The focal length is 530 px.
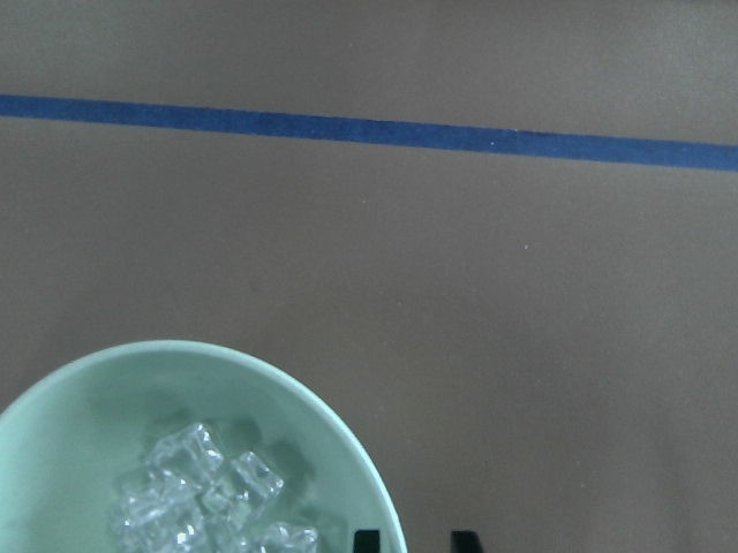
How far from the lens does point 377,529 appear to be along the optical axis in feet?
0.557

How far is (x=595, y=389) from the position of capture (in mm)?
186

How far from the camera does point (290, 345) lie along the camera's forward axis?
0.201 m

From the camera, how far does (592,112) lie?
20.0 cm

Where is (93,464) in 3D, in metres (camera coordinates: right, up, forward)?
(-0.094, -0.065, 0.182)

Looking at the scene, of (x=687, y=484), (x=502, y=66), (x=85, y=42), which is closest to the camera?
(x=687, y=484)

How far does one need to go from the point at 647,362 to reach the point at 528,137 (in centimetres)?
9.2

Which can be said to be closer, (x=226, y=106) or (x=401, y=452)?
(x=401, y=452)

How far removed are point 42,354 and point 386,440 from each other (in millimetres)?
141

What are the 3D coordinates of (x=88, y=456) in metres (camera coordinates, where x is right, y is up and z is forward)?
(-0.096, -0.062, 0.180)

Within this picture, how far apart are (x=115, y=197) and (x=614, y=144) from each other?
0.643 ft

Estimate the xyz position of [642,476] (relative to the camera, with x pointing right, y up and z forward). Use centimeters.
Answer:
(9.2, -6.8, 18.0)

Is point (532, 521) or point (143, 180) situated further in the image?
point (143, 180)

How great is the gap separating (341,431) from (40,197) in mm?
159

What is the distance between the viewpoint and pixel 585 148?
0.199 meters

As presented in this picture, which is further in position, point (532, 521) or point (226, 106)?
point (226, 106)

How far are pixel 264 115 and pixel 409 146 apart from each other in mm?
60

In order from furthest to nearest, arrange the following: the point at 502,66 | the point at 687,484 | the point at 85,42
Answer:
1. the point at 85,42
2. the point at 502,66
3. the point at 687,484

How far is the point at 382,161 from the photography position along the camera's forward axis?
207 millimetres

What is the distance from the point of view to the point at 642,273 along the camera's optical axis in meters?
0.190

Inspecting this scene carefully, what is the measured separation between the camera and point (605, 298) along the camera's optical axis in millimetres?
190

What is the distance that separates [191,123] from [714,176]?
20.1 centimetres

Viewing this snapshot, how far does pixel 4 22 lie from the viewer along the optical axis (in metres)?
0.237
